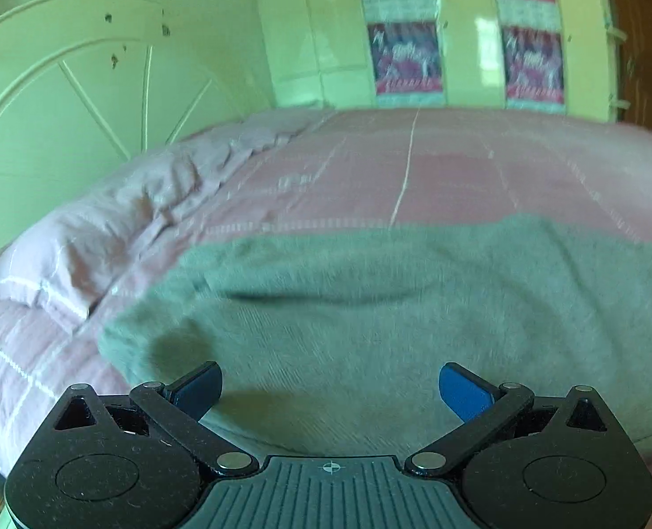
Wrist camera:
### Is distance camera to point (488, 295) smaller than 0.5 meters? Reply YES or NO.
YES.

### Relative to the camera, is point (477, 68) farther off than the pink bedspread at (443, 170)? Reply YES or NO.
YES.

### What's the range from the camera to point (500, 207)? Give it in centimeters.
33.8 centimeters.

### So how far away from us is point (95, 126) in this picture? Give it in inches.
26.6 inches.

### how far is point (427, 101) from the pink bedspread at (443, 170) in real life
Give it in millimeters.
1473 millimeters.

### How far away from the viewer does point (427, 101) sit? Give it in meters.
1.649 meters.

